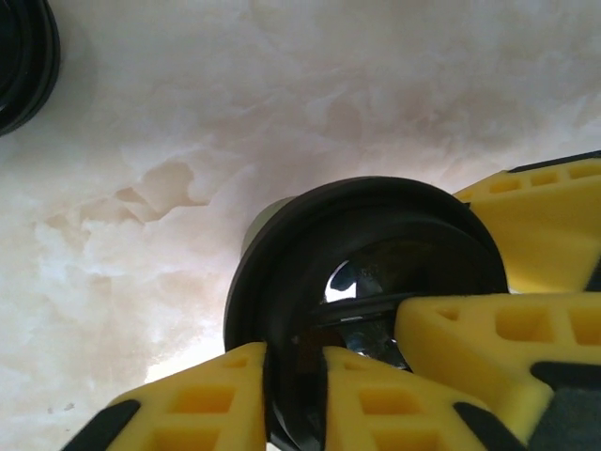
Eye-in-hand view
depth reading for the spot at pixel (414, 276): 4 in
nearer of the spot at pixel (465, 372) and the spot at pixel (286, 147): the spot at pixel (465, 372)
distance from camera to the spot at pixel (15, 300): 7 in
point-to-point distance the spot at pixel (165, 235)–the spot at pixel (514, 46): 9 in
